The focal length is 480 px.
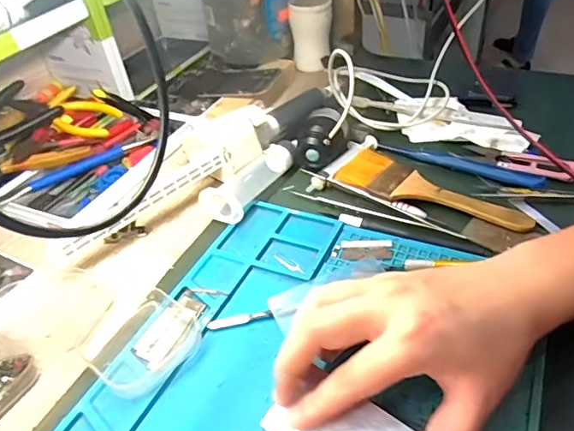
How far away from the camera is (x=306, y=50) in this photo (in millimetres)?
608

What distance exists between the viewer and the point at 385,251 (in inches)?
14.38

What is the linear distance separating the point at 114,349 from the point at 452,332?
213 millimetres

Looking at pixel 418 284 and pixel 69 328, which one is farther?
pixel 69 328

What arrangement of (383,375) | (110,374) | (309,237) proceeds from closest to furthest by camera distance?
(383,375) → (110,374) → (309,237)

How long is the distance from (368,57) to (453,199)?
0.321 m

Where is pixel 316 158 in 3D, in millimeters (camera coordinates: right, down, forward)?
(27, -52, 444)

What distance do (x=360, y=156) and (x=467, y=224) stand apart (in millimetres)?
116

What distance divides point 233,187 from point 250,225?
4.9 cm

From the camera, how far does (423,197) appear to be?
0.397 m

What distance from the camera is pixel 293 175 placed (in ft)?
1.475

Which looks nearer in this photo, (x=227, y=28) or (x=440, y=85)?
(x=440, y=85)

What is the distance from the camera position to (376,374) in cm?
23.8

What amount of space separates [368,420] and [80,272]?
252mm

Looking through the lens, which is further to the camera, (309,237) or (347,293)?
(309,237)

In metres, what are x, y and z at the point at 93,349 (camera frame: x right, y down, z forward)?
(-0.126, 0.087, 0.325)

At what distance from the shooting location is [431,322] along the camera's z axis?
236mm

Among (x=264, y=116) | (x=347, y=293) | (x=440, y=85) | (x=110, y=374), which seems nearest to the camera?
(x=347, y=293)

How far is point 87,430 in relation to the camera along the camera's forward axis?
0.281 m

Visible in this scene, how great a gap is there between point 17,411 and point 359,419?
0.675 feet

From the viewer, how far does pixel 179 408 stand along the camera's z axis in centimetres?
28.4

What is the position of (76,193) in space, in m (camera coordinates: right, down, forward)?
(-0.196, -0.021, 0.468)

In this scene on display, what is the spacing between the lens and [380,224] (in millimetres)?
386
